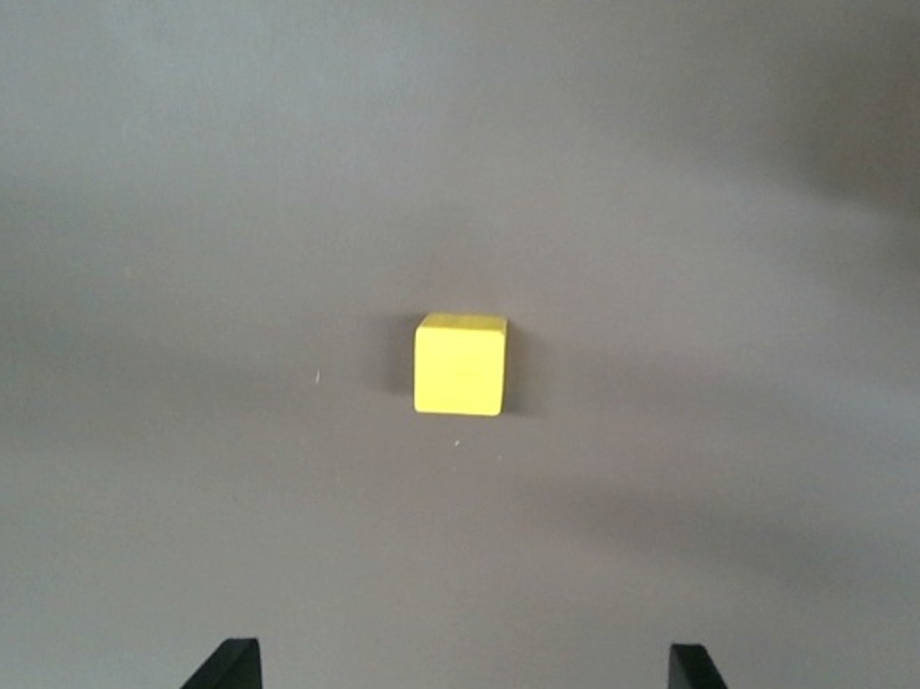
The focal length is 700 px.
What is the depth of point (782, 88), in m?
0.381
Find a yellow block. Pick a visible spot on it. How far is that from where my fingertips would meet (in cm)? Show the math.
Where the fingertips would meet: at (471, 661), depth ≈ 16.4 cm
Yellow block: at (460, 350), depth ≈ 38.3 cm
Forward = object depth − fingertip depth = 38.3 − 16.4 = 21.9 cm
Right of the fingertips ≈ -2.1 cm
Down from the fingertips ≈ -9.1 cm
Total distance = √(forward² + right² + down²) = √(21.9² + (-2.1)² + (-9.1)²) = 23.8 cm
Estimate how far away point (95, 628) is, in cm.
50.2
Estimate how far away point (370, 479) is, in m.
0.460
